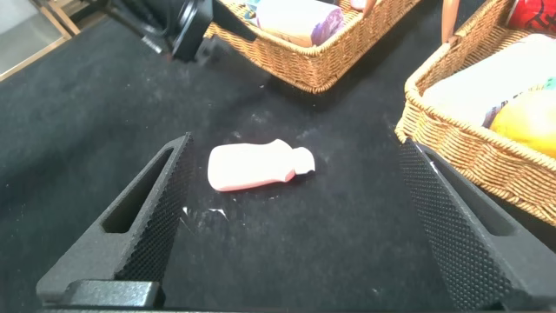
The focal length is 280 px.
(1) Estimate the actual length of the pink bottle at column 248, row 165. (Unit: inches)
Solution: approx. 4.6in
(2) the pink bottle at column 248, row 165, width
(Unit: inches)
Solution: approx. 1.8in
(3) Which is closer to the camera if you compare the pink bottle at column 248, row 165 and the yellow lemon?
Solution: the yellow lemon
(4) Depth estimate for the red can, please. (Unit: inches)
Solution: approx. 13.0in
